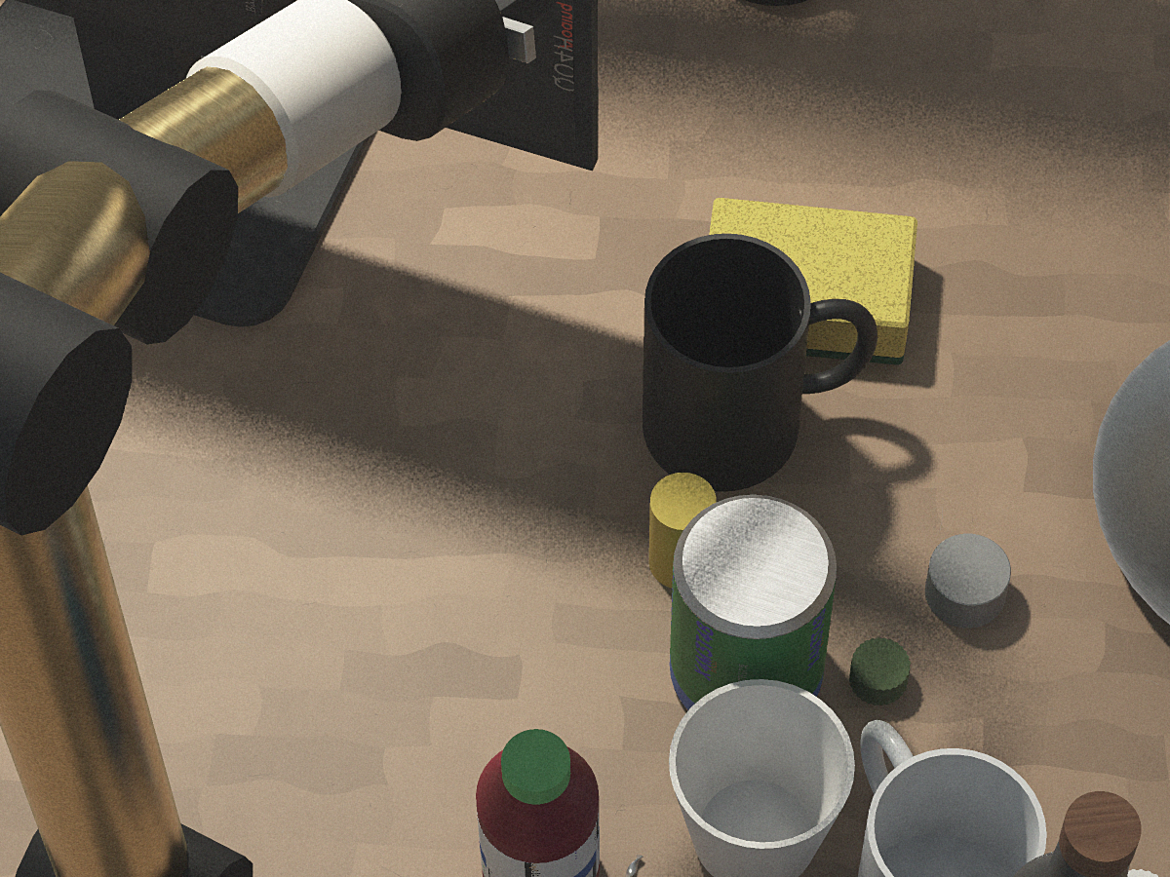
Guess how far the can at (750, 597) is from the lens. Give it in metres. 1.44 meters
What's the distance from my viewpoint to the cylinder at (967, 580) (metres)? 1.54 meters
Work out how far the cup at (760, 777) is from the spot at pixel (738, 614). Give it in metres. 0.11 meters
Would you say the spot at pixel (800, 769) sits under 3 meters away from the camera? yes
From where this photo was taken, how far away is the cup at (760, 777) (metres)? 1.51 meters
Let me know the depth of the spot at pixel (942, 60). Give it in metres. 1.73 meters
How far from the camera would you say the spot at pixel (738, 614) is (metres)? 1.44 meters
